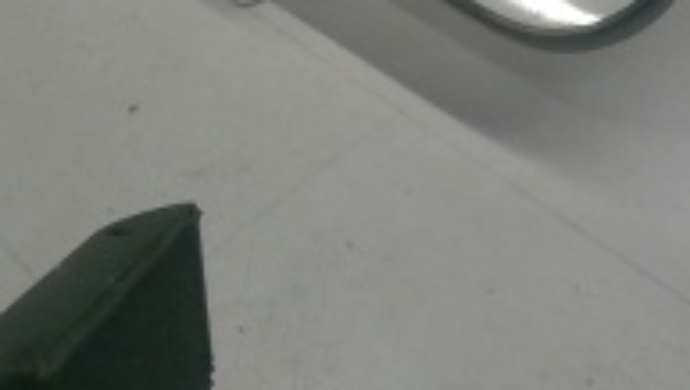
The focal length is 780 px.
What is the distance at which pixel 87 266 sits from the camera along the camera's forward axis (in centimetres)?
8.3

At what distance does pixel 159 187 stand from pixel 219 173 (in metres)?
0.015

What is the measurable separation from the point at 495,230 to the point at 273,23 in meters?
0.096

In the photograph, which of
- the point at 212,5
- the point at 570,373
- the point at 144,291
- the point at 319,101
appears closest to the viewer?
the point at 144,291

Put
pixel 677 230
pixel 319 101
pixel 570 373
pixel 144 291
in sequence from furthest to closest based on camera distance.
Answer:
1. pixel 319 101
2. pixel 677 230
3. pixel 570 373
4. pixel 144 291

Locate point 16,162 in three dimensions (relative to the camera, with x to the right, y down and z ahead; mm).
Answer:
(-79, -8, 201)

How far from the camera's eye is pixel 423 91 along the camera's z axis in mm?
210

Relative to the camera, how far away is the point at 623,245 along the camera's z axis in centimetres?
17.4

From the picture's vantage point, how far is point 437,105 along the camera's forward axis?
0.207m

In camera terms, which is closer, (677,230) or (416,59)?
(677,230)

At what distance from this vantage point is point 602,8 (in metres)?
0.168

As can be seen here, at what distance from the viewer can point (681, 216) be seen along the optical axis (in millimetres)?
179

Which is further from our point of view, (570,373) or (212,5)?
(212,5)

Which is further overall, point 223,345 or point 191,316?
point 223,345

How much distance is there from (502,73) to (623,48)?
39 millimetres

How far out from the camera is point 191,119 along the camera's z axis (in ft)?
0.682

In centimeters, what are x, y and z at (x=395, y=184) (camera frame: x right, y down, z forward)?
(1.3, -0.3, 19.0)

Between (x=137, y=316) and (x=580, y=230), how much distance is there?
123 mm

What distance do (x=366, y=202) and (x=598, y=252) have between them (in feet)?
0.183

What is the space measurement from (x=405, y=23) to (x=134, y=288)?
0.540 feet

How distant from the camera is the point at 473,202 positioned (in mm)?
185

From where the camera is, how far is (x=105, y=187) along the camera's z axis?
0.194 meters

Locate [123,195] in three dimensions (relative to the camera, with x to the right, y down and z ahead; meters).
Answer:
(-0.052, 0.000, 0.192)
